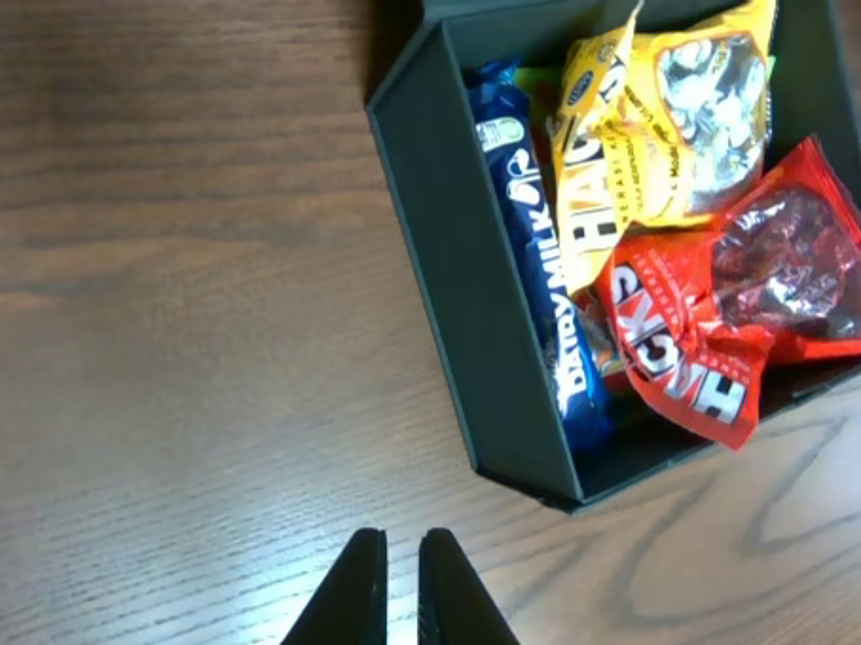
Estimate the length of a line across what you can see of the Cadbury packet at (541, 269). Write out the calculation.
True size ≈ 16.9 cm
Edge pixels: (489, 65), (588, 447)
Apparent size = √((588 - 489)² + (447 - 65)²) = 395 px
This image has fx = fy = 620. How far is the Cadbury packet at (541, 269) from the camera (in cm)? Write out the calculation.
Distance from the camera = focal length × true size / apparent size = 620 × 16.9 / 395 = 26.5 cm
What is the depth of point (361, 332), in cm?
28.0
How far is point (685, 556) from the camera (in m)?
0.338
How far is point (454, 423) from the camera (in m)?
0.294
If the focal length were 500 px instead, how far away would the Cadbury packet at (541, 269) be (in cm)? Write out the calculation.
Distance from the camera = focal length × true size / apparent size = 500 × 16.9 / 395 = 21.4 cm
